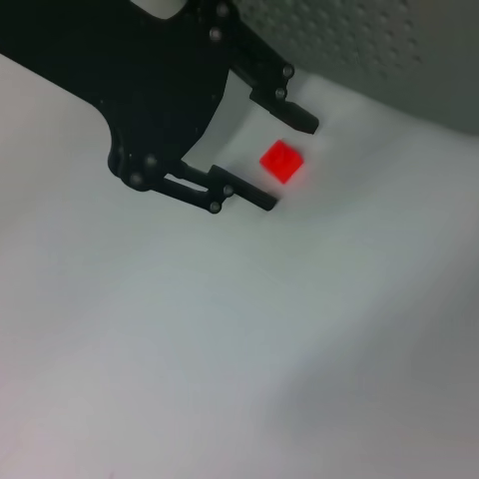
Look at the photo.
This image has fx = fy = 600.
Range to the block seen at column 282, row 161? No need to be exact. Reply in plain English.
The distance from the camera to the block seen at column 282, row 161 is 0.30 m.
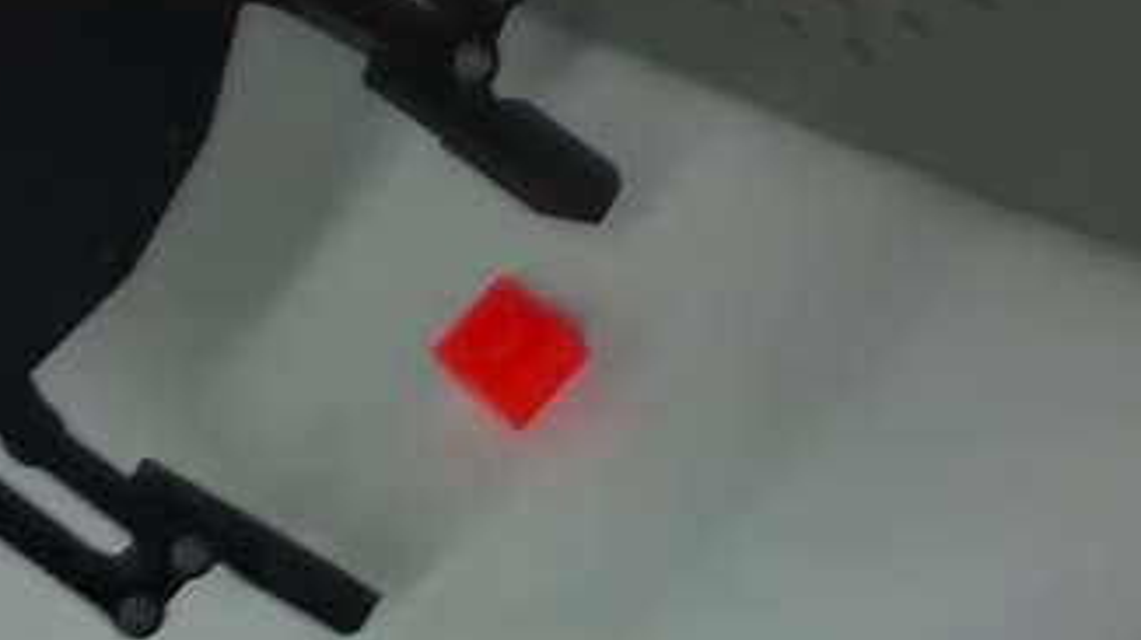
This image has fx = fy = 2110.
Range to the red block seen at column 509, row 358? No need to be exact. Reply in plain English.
The distance from the camera to the red block seen at column 509, row 358 is 0.31 m.
